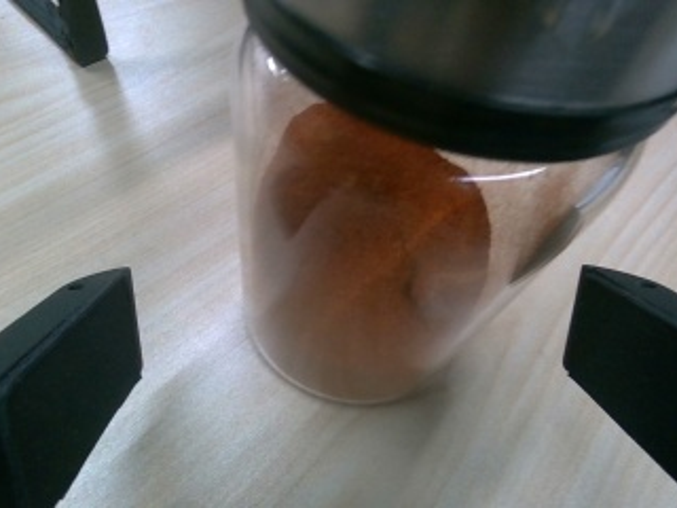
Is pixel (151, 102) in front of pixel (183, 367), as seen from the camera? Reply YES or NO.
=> NO
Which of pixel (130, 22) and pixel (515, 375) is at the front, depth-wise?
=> pixel (515, 375)
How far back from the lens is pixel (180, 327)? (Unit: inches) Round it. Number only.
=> 6
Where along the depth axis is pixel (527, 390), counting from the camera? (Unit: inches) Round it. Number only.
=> 6
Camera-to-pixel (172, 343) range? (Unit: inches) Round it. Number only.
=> 6
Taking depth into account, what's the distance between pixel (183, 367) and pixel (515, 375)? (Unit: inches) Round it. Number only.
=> 4
